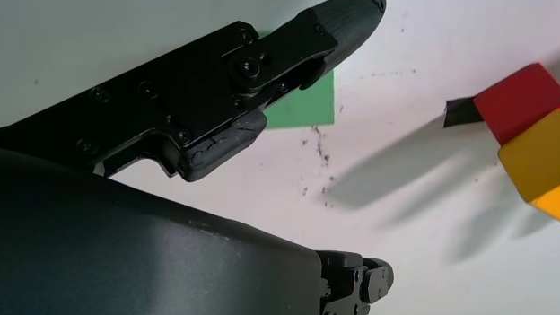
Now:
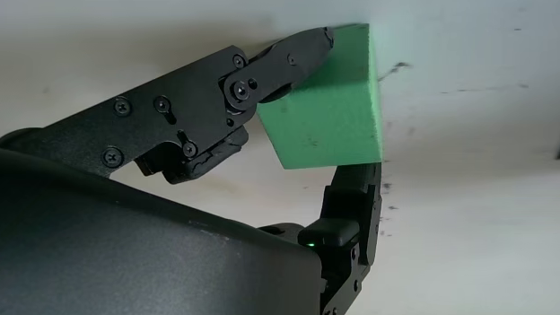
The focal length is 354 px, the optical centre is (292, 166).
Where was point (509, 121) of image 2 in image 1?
[408, 98]
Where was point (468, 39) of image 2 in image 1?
[374, 38]
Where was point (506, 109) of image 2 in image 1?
[405, 89]
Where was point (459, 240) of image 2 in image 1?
[384, 203]
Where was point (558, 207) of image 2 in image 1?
[451, 167]
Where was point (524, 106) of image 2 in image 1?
[416, 86]
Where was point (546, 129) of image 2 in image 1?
[433, 104]
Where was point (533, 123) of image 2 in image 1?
[424, 99]
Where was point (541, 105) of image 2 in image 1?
[427, 85]
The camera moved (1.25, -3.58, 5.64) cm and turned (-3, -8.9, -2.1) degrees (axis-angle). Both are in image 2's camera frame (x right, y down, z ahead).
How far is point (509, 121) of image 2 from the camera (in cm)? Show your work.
In image 1: (408, 98)
Lens distortion: small
With the camera's turn undone = (408, 98) rotated by (3, 8.9, 2.1) degrees = (478, 79)
Disparity in y = 79 - 121 = -42 px
Pixels from centre = 79 - 166 = -87 px
Depth = (focal length * move down - pixels from centre * move ahead) / disparity = (354 * (-3.58) - (-87) * 5.64) / (-42) = (-1267.32 - (-490.68)) / (-42) = -776.64 / (-42) = 18.5 cm
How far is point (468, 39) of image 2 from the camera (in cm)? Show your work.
In image 1: (374, 38)
Lens distortion: small
With the camera's turn undone = (374, 38) rotated by (3, 8.9, 2.1) degrees = (443, 14)
Disparity in x = 443 - 468 = -25 px
Pixels from centre = 443 - 292 = 151 px
Depth = (focal length * move right - pixels from centre * move ahead) / disparity = (354 * 1.25 - 151 * 5.64) / (-25) = (442.5 - 851.64) / (-25) = -409.14 / (-25) = 16.4 cm
